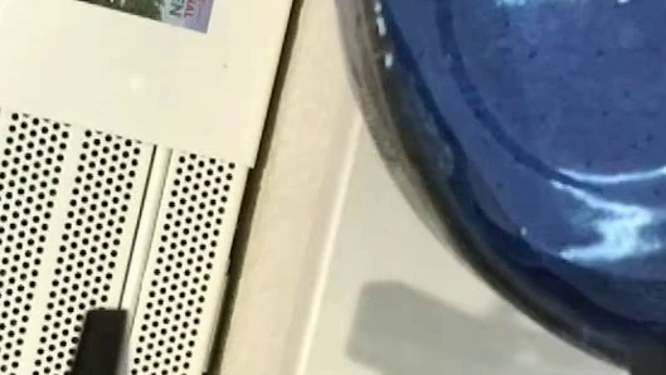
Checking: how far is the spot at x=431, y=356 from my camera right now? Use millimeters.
Estimated at 229 millimeters.
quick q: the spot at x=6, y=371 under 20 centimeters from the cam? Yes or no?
No
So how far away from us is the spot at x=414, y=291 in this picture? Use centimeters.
It's 22.9 centimeters away.
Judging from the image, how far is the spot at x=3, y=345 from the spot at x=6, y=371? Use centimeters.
Estimated: 1.2 centimeters.
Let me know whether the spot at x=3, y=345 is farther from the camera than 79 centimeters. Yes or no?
No
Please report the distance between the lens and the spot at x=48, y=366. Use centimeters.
Depth: 39.0 centimeters.
